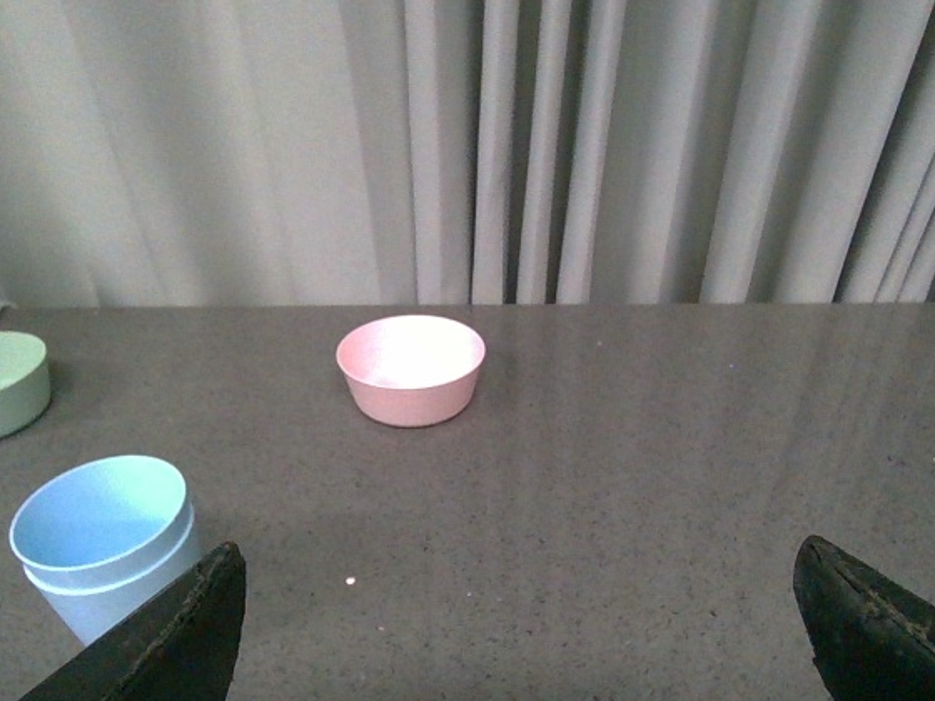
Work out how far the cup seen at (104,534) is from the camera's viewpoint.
13.7 inches
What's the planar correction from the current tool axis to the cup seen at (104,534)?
Left 7.8 inches, down 6.4 inches
